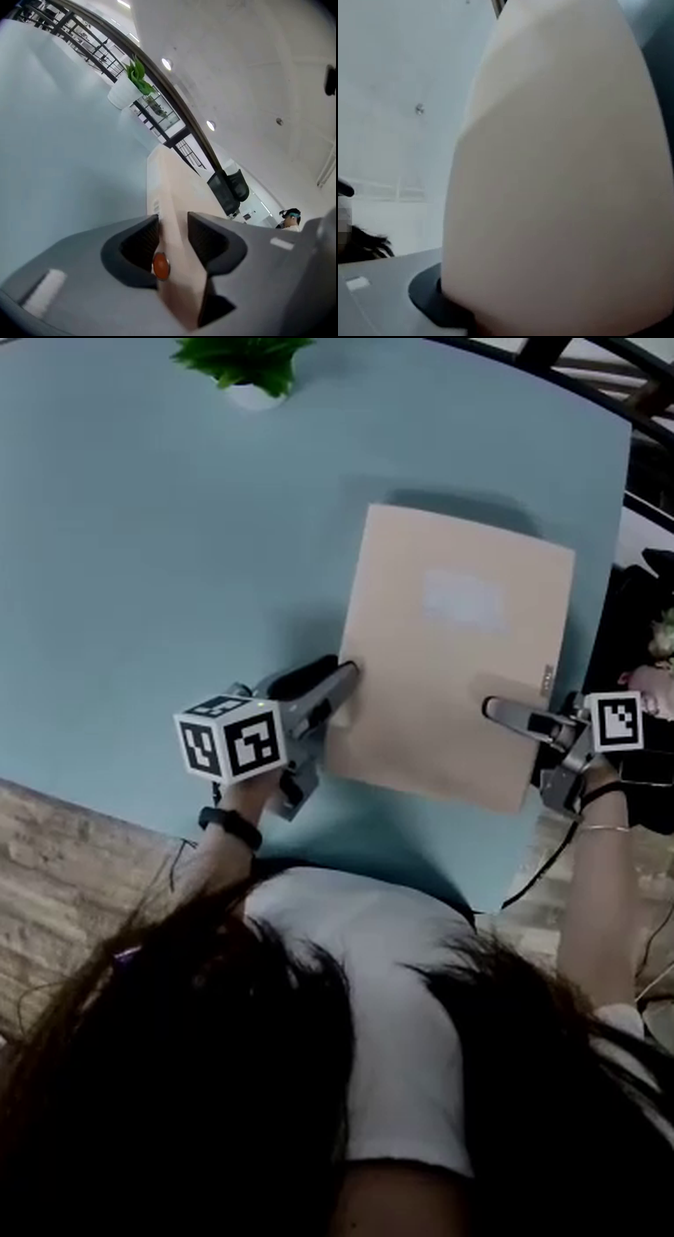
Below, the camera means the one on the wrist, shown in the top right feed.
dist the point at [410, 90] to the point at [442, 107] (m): 0.62
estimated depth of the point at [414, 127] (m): 2.62
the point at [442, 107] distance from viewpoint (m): 2.91
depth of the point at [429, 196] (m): 3.00
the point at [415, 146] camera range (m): 2.70
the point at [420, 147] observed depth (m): 2.79
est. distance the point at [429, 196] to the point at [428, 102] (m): 1.62
